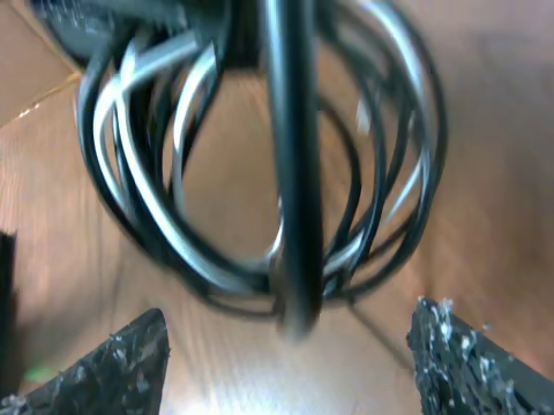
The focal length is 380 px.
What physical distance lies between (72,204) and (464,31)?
551 mm

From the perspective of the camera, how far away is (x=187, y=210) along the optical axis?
0.432m

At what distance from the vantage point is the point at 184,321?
0.351 metres

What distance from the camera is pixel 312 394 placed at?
0.908ft

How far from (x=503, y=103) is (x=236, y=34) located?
1.133ft

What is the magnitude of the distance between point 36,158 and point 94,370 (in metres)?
0.686

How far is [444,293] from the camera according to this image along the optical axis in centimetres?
28.3

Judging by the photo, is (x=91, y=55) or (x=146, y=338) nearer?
(x=146, y=338)

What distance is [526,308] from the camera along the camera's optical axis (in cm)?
25.8

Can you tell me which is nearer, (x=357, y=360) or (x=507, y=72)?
(x=357, y=360)

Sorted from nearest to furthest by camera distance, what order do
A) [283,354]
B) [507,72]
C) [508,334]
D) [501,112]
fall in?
[508,334], [283,354], [501,112], [507,72]

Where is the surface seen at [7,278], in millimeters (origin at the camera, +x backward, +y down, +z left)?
(-474, 90, 342)

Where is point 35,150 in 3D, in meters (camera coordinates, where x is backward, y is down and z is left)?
(-0.646, -0.099, 0.419)

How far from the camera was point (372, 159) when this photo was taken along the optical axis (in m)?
0.378

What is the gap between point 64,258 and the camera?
46.2cm

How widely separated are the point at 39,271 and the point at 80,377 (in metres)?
0.483

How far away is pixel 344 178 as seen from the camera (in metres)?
0.377

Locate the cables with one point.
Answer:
(293, 173)
